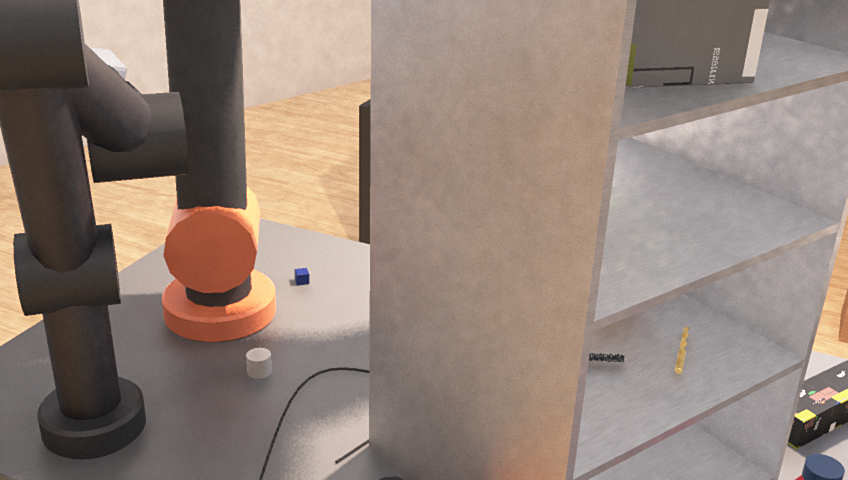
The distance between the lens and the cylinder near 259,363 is 105.0 centimeters.
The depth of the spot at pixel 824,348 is 245.5 centimeters.
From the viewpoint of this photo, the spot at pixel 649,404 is 79.0 centimeters away.
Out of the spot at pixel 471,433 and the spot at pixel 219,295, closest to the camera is the spot at pixel 471,433.
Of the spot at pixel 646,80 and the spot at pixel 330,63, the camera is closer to the spot at pixel 646,80.
